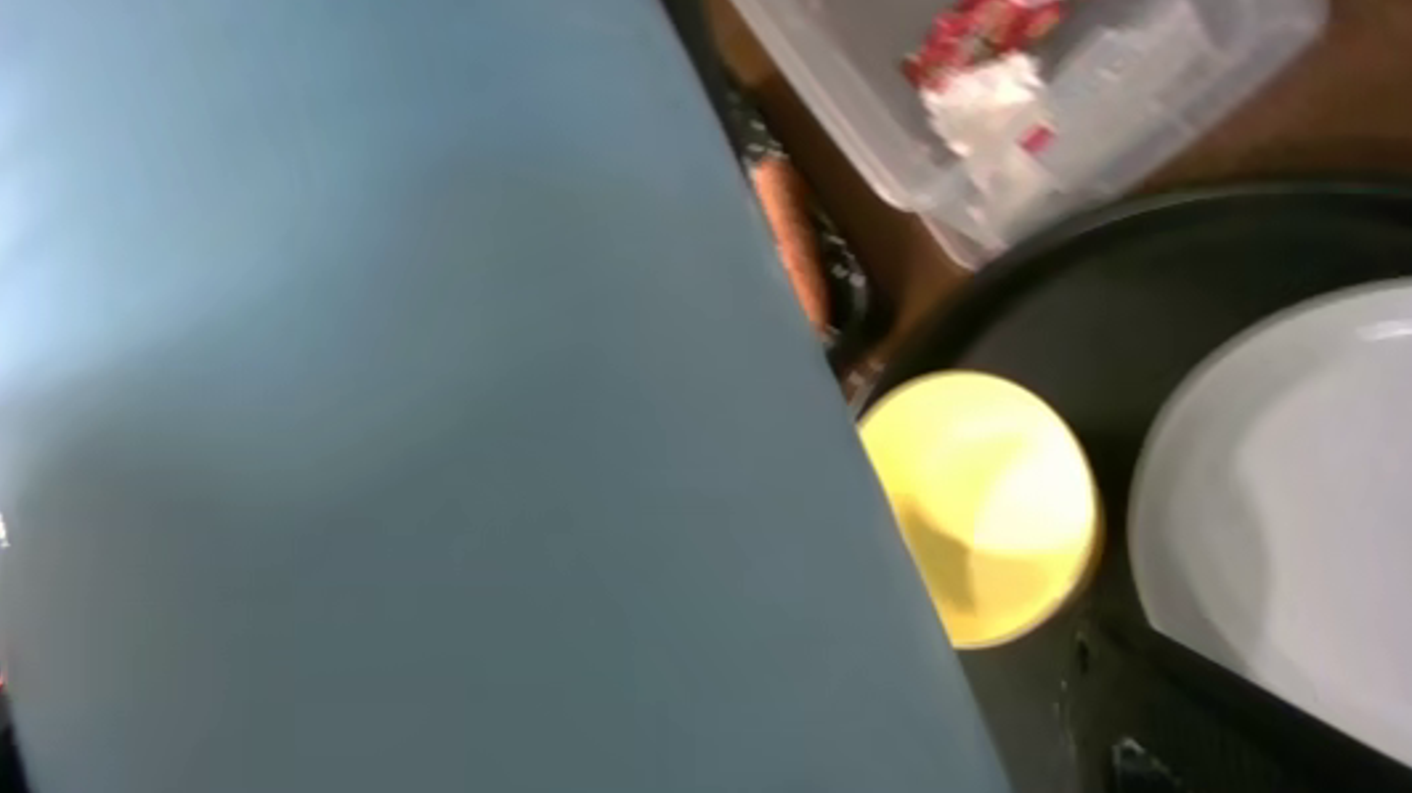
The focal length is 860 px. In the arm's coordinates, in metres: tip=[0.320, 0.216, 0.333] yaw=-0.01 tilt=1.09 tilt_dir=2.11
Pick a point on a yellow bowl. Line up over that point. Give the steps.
Yellow bowl: at (980, 462)
Going straight down, the gripper lands at: (624, 645)
Error right in the image ≈ -0.097 m, ignoring height (the point only appears right of the landing spot because of the viewpoint)
Error up in the image ≈ 0.108 m
Image right, in the arm's axes = (cos(yaw), sin(yaw)) = (cos(-0.01), sin(-0.01)) = (1.000, -0.010)
Image up, in the arm's axes = (-sin(yaw), cos(yaw)) = (0.010, 1.000)
Move = error right × image right + error up × image up = -0.097 × (1.000, -0.010) + 0.108 × (0.010, 1.000) = (-0.096, 0.109) m
Target = tip + move = (0.320, 0.216) + (-0.096, 0.109) = (0.224, 0.325) m
Distance to move = √((-0.096)² + 0.109²) = 0.145 m
Lined up before moving (within 0.02 m)? 0.145 ≥ 0.02, so no
